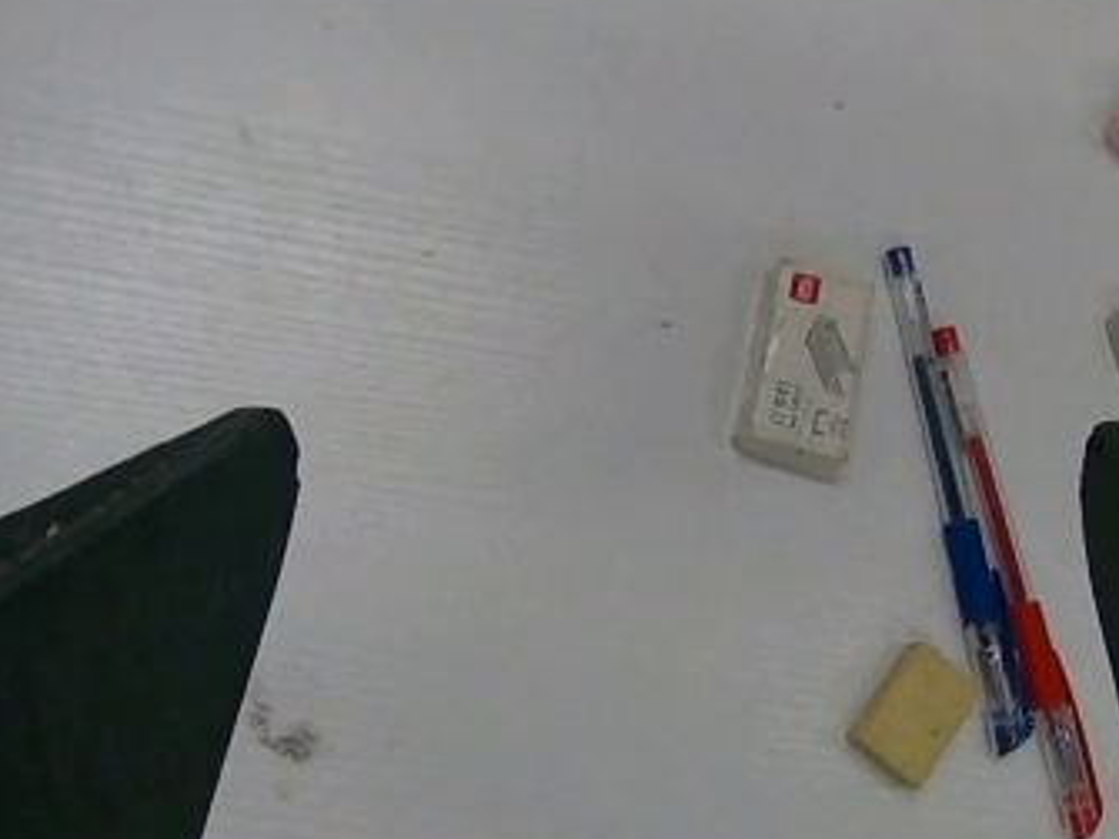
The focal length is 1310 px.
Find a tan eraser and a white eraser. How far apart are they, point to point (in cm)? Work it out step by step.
Tan eraser: pixel (923, 703), depth ≈ 35.3 cm
White eraser: pixel (813, 322), depth ≈ 37.3 cm
Difference in the image plane ≈ 10.7 cm
Depth difference = 37.3 − 35.3 = 2.0 cm
Total distance = √(difference in the image plane² + depth difference²) = √(10.7² + 2.0²) = 10.9 cm
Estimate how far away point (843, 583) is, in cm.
36.7
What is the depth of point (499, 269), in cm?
36.7
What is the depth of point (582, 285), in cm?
37.2
